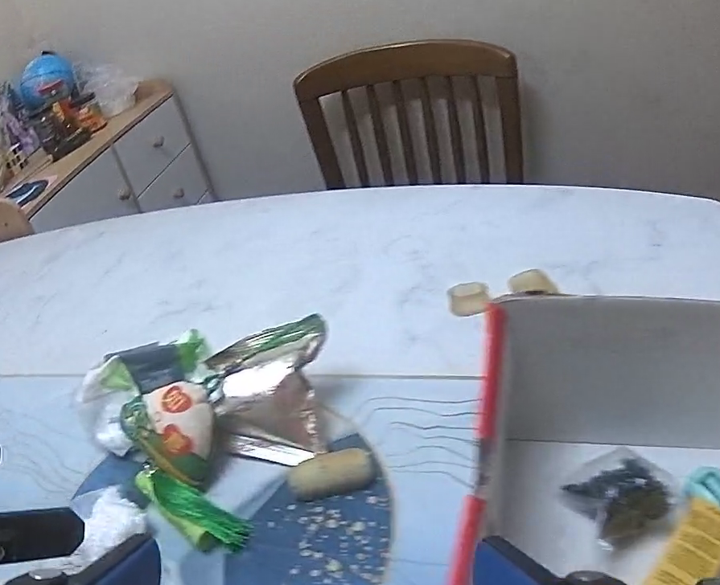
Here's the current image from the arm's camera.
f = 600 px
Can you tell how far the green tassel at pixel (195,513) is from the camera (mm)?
Looks like 335 millimeters.
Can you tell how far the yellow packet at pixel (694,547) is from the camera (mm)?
Looks like 240 millimeters.
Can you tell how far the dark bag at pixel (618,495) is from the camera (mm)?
Looks like 271 millimeters.
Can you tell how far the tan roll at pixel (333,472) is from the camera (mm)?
Looks like 346 millimeters.
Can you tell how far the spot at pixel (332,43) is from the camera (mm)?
Looks like 1216 millimeters.
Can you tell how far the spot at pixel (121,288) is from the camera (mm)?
Looks like 627 millimeters.
